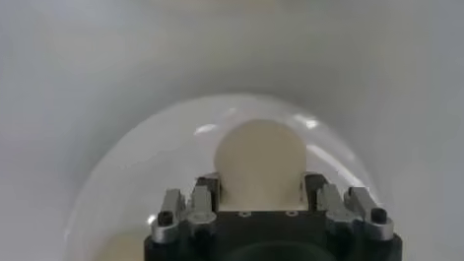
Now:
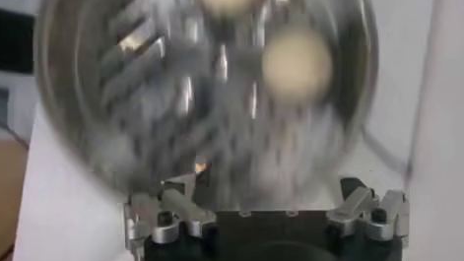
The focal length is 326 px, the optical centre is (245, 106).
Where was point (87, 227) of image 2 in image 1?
[56, 118]
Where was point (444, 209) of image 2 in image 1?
out of view
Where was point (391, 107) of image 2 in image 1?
out of view
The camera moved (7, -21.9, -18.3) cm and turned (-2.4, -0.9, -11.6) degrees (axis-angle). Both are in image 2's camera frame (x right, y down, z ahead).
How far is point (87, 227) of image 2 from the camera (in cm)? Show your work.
Same point in image 1: (56, 118)
Lens distortion: small
Without the rotation = (56, 118) rotated by (2.4, 0.9, 11.6) degrees = (65, 67)
Shift in y = 67 - 227 = -160 px
Pixels from centre = 67 - 106 = -39 px
Depth = (focal length * move down - pixels from centre * move ahead) / shift = (326 * (-21.9) - (-39) * (-18.3)) / (-160) = (-7139.4 - 713.7) / (-160) = -7853.1 / (-160) = 49.1 cm
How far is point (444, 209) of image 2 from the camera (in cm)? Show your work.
Same point in image 1: out of view, so can't triangulate
Depth by eye ~ 52.7 cm
